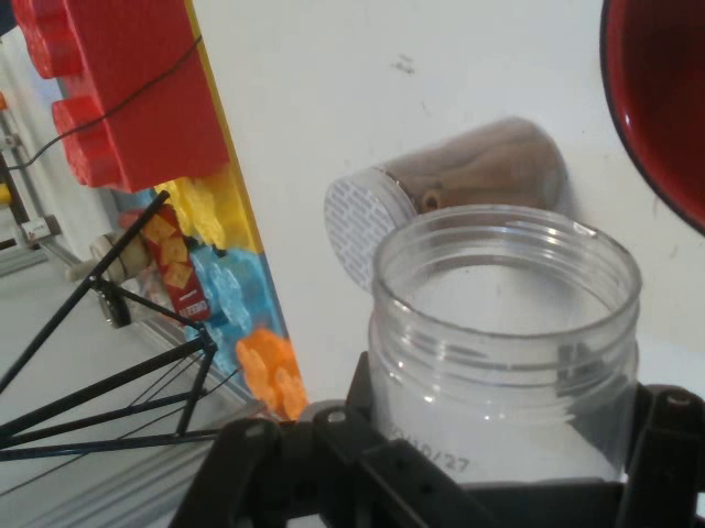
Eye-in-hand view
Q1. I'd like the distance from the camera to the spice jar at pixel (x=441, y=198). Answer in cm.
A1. About 32.2 cm

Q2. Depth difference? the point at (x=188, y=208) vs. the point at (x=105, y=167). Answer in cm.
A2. About 19.2 cm

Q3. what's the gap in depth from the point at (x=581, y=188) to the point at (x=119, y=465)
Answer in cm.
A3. About 73.3 cm

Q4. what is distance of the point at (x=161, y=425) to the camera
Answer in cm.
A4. About 123.0 cm

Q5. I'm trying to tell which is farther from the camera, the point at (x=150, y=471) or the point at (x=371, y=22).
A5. The point at (x=150, y=471)

